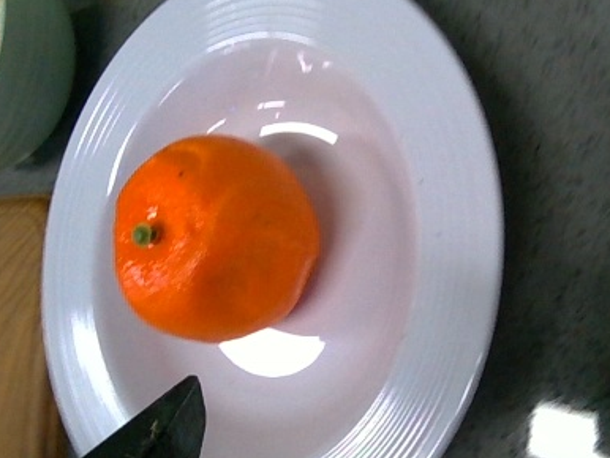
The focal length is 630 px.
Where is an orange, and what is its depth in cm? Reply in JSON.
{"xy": [215, 232], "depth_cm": 19.9}
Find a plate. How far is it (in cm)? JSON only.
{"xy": [296, 54], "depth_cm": 24.1}
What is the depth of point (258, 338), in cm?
25.0
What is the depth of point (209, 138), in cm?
22.3
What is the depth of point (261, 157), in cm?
22.4
